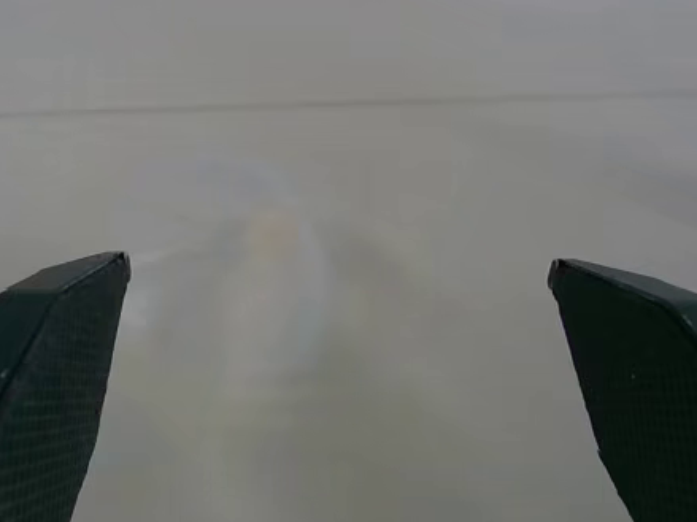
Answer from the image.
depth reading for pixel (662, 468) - 0.08 m
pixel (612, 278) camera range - 0.09 m
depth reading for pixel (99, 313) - 0.08 m
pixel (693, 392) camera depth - 0.07 m
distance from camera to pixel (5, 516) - 0.06 m
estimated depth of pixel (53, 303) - 0.07 m
